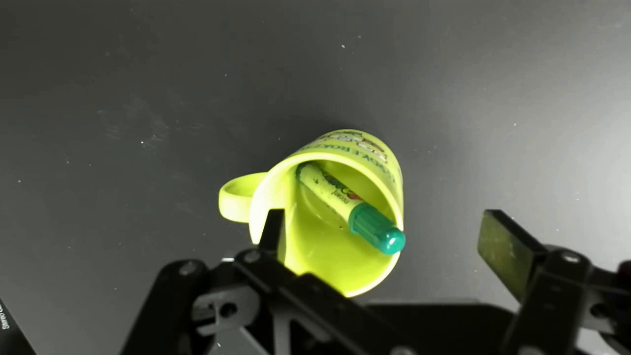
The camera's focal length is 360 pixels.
Query: Estimate the real-world distance between the point at (x=365, y=257) and the point at (x=11, y=312). (Unit: inches)
Result: 18.0in
Query: Estimate the real-world distance between the point at (x=78, y=262) and the point at (x=25, y=155). (Unit: inches)
Result: 4.8in
Query: Estimate the real-world distance between the point at (x=222, y=246) and the point at (x=524, y=224). (Unit: inches)
Result: 9.9in
Query: Depth reading at the point at (x=222, y=246), in inches?
Result: 13.2in
Query: depth check: the point at (x=25, y=155) vs the point at (x=524, y=224), which is farther
Result: the point at (x=25, y=155)
Query: Depth comparison between the point at (x=78, y=262) and the point at (x=466, y=101): which is farther?
Result: the point at (x=78, y=262)
Query: Find the distance between the point at (x=365, y=257) and the camera. (Unit: inches)
Result: 9.1in
Query: How far into the scene is the point at (x=11, y=312), counting from the camera, in inches?
Result: 17.0in
